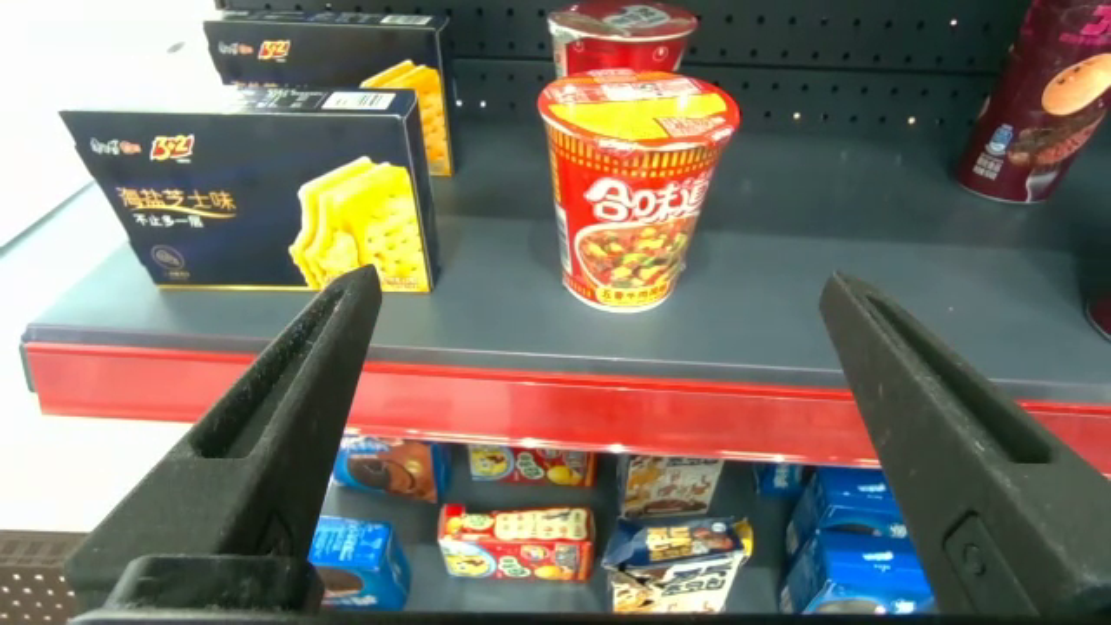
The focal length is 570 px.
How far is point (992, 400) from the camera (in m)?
0.088
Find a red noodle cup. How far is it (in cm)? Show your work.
Location: (611, 33)
Edge pixels: (553, 39), (692, 32)
Size in pixels = √((692 − 553)² + (39 − 32)²) = 139 px
Physical size ≈ 8.5 cm
Depth = focal length × physical size ÷ size in pixels = 570 × 8.5 ÷ 139 = 34.9 cm
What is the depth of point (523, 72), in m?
0.458
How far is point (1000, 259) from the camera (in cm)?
34.6
